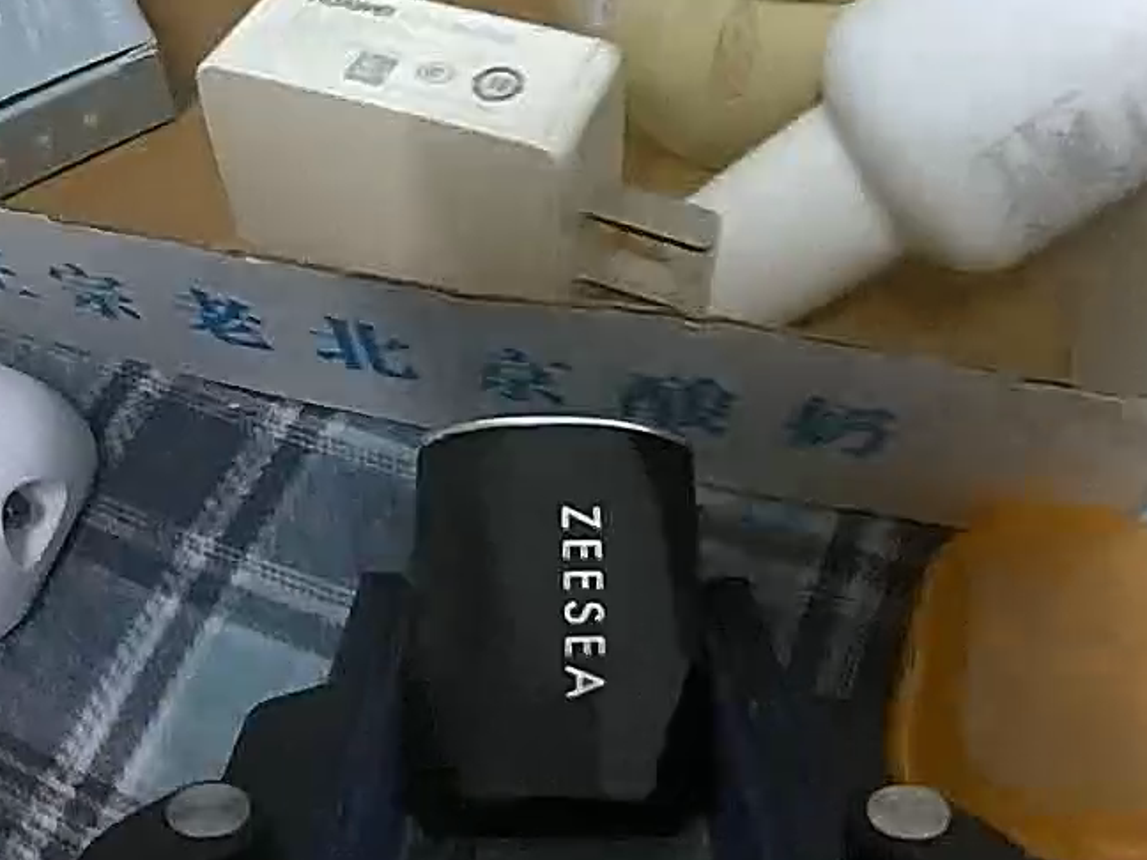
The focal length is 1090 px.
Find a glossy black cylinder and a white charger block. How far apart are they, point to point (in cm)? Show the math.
Glossy black cylinder: pixel (554, 616), depth ≈ 10.2 cm
White charger block: pixel (404, 156), depth ≈ 12.1 cm
Difference across the image ≈ 5.0 cm
Depth difference = 12.1 - 10.2 = 1.9 cm
Straight-line distance = √(difference across the image² + depth difference²) = √(5.0² + 1.9²) = 5.3 cm
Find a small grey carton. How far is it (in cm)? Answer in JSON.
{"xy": [15, 50], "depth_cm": 16.2}
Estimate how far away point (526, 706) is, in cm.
9.8
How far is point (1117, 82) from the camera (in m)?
0.11
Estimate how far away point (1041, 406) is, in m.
0.11
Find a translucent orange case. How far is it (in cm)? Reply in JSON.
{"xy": [1130, 705], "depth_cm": 10.5}
